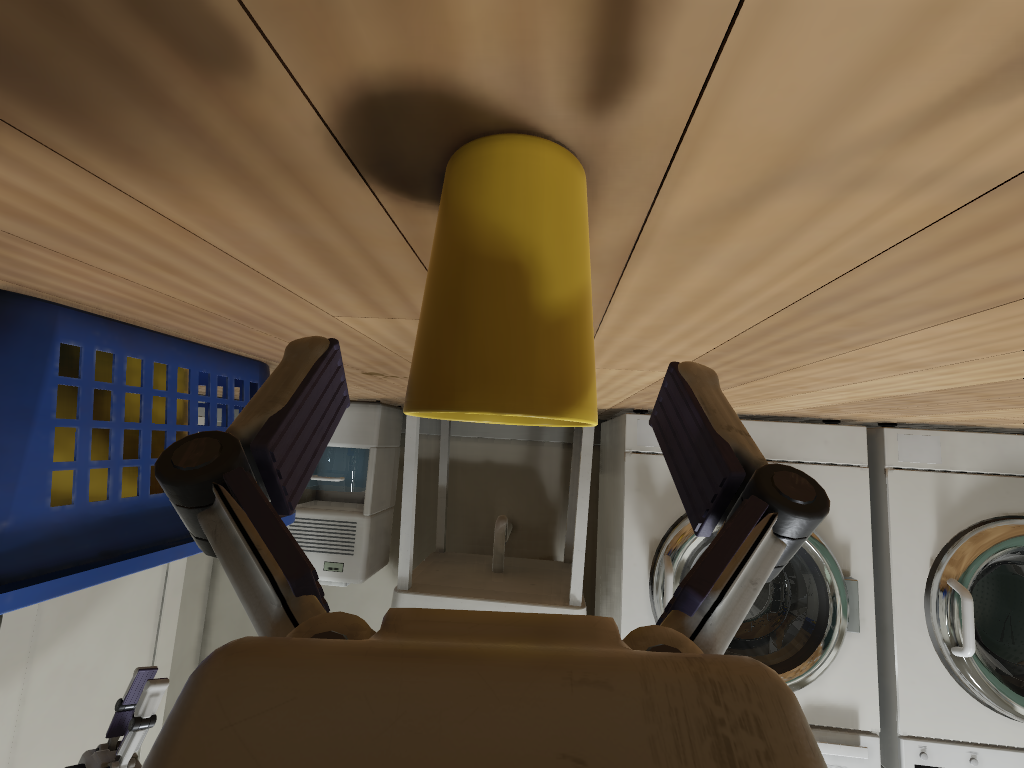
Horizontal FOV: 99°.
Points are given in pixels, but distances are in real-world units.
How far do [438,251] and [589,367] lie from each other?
0.224 feet

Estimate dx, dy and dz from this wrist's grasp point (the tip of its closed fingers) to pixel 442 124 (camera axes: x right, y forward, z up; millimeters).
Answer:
(-22, 18, 90)

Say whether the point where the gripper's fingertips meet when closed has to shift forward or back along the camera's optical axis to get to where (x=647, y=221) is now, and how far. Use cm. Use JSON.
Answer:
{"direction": "forward", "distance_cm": 7.5}

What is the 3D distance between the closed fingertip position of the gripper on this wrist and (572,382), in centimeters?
2.4

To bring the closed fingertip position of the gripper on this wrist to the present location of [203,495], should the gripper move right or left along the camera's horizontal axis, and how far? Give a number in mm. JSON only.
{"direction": "left", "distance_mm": 57}

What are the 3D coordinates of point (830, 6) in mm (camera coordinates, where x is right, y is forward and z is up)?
(77, 106, 91)

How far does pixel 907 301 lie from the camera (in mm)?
293

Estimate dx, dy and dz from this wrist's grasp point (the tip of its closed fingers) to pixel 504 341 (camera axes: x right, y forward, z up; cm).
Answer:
(0.0, 0.2, 1.2)

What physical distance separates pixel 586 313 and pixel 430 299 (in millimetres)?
56

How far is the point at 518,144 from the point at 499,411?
0.309ft

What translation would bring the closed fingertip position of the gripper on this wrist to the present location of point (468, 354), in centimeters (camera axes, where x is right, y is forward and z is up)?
(-1.1, 0.3, 0.8)

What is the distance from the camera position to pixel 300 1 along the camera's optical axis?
0.113 metres

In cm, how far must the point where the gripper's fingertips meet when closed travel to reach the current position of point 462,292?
3.4

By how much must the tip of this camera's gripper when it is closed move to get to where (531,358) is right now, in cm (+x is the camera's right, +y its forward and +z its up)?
(0.9, 0.2, 0.7)

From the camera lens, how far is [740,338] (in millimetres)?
412

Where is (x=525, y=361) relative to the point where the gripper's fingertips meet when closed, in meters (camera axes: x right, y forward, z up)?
(0.007, 0.002, 0.006)

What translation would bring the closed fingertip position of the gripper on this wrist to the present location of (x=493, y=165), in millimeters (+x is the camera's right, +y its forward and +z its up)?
(-4, 17, 75)

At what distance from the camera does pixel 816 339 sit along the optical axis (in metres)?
0.399

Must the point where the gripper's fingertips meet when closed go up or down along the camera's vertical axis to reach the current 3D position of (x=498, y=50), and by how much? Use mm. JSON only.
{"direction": "up", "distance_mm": 93}

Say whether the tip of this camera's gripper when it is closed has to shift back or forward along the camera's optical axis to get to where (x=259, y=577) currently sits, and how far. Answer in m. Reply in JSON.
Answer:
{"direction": "back", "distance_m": 0.062}
